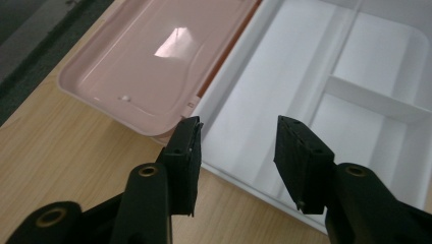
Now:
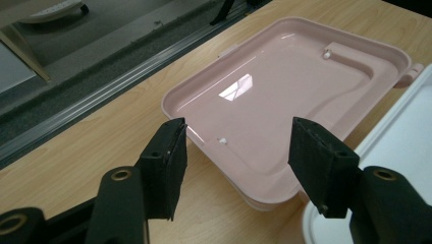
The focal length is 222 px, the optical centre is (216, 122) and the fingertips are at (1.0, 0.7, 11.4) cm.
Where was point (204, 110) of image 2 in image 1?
[105, 75]
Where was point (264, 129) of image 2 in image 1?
[162, 76]
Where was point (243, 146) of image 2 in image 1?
[145, 97]
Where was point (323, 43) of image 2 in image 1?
out of view
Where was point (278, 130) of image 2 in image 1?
[174, 72]
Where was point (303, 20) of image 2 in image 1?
out of view
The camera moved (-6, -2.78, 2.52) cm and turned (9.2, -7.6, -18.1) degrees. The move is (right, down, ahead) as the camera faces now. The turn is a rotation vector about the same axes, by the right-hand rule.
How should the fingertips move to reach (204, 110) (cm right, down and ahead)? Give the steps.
In image 1: (105, 75)
Lens distortion: small
Without the rotation = (105, 75) rotated by (-9.2, 7.6, 18.1) degrees = (155, 87)
Disparity in x = 155 - 204 = -49 px
Pixels from centre = 155 - 216 = -61 px
Depth = (focal length · move right - pixels from centre · move ahead) / disparity = (222 · (-6) - (-61) · 2.52) / (-49) = (-1332 - (-153.72)) / (-49) = -1178.28 / (-49) = 24.0 cm
Right of the camera = (x - centre x) · depth / focal length = (204 - 216) · 24.0 / 222 = -1.3 cm
Down from the camera = (y - centre y) · depth / focal length = (110 - 122) · 24.0 / 222 = -1.3 cm
Offset = (right, down, depth) - fingertips = (-1.3, -1.3, 24.0) - (1.0, 0.7, 11.4) = (-2.3, -2.0, 12.6) cm
Between the fingers? no
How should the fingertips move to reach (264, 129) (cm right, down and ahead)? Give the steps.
In image 1: (162, 76)
Lens distortion: small
Without the rotation = (162, 76) rotated by (-9.2, 7.6, 18.1) degrees = (204, 103)
Disparity in x = 204 - 264 = -60 px
Pixels from centre = 204 - 216 = -12 px
Depth = (focal length · move right - pixels from centre · move ahead) / disparity = (222 · (-6) - (-12) · 2.52) / (-60) = (-1332 - (-30.24)) / (-60) = -1301.76 / (-60) = 21.7 cm
Right of the camera = (x - centre x) · depth / focal length = (264 - 216) · 21.7 / 222 = 4.7 cm
Down from the camera = (y - centre y) · depth / focal length = (129 - 122) · 21.7 / 222 = 0.7 cm
Offset = (right, down, depth) - fingertips = (4.7, 0.7, 21.7) - (1.0, 0.7, 11.4) = (3.7, 0.0, 10.3) cm
Between the fingers? no
